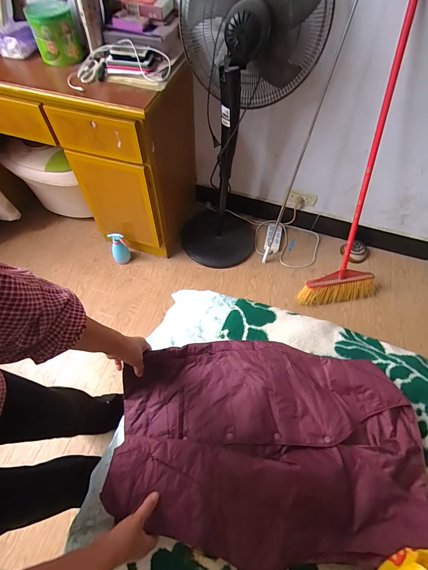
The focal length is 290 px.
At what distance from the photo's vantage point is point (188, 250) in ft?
4.969

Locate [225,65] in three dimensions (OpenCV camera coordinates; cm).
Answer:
(3.2, -67.3, 88.9)

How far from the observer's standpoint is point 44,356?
16.69 inches

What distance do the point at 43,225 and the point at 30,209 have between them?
0.102 meters

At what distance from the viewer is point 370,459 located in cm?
56.4

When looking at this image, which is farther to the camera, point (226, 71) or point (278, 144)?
point (278, 144)

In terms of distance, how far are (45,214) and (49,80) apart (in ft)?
2.534

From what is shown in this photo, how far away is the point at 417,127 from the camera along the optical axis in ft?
3.450

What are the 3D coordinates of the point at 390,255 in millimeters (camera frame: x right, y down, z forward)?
(935, -156, 1570)

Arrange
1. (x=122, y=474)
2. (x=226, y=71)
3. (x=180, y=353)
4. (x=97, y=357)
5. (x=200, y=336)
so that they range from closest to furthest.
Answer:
(x=122, y=474), (x=180, y=353), (x=200, y=336), (x=226, y=71), (x=97, y=357)

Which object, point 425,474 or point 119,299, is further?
point 119,299

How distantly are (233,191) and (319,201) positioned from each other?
442 mm

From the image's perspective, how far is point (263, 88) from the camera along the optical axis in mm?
978

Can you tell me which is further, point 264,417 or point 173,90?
point 173,90

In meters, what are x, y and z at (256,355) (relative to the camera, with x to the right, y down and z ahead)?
(0.097, 0.164, 0.671)

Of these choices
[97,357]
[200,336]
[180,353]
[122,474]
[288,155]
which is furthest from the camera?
[288,155]

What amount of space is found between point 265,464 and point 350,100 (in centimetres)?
119.0

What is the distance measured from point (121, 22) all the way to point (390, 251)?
1.550 m

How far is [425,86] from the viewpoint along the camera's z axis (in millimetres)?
955

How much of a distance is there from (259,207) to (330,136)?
50.4 cm

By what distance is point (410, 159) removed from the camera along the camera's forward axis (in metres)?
1.150

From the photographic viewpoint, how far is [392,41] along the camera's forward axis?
2.900 feet

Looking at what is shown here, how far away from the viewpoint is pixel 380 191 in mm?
1292
